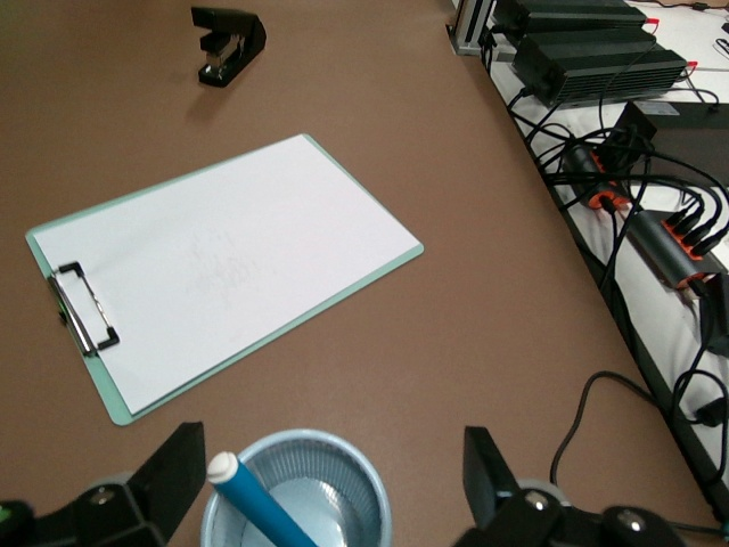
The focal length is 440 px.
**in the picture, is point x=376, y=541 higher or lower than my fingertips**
Point x=376, y=541 is lower in the picture.

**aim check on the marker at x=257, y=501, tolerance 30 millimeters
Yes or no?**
no

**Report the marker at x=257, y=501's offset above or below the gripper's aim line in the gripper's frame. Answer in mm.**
It's 55 millimeters down in the gripper's frame.

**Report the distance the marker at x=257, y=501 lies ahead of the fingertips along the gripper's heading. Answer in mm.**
Something like 42 millimeters.

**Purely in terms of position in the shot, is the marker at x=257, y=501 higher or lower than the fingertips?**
In the shot, the marker at x=257, y=501 appears lower than the fingertips.

